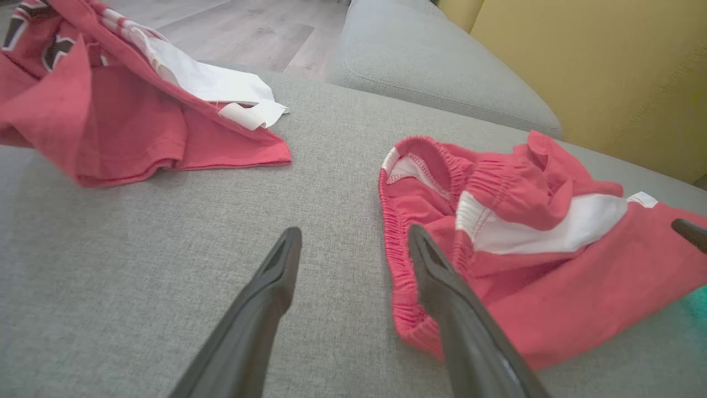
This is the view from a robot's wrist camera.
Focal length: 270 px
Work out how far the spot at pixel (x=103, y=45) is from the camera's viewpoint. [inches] 6.4 in
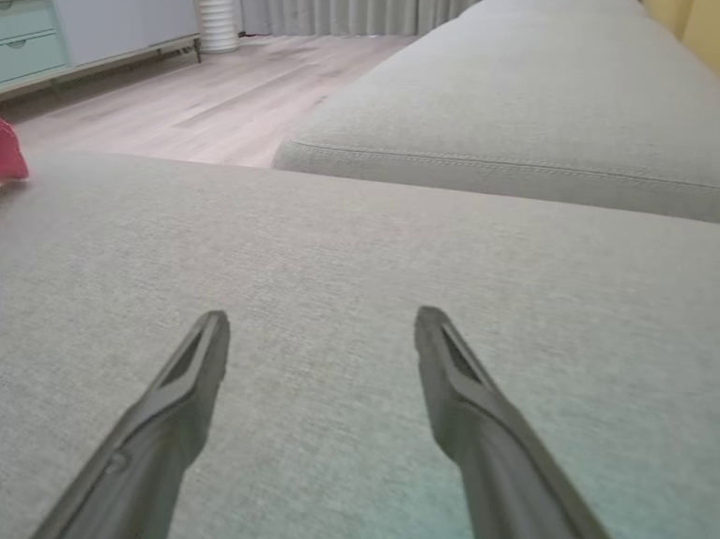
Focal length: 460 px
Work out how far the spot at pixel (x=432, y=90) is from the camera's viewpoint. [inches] 23.2 in
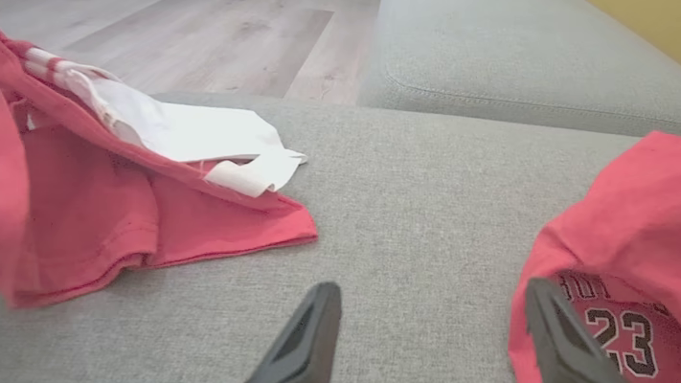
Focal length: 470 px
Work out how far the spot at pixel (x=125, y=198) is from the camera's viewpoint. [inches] 9.9 in
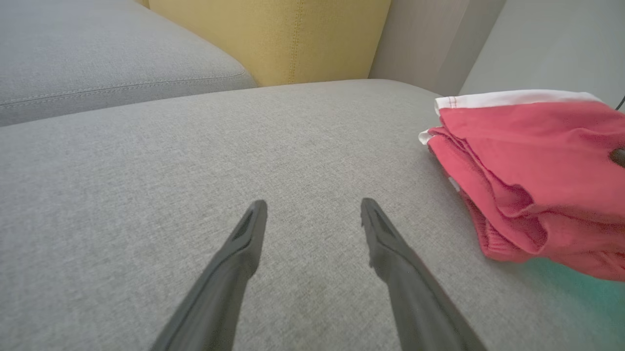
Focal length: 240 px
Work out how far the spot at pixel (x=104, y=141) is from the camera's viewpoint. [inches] 7.4 in
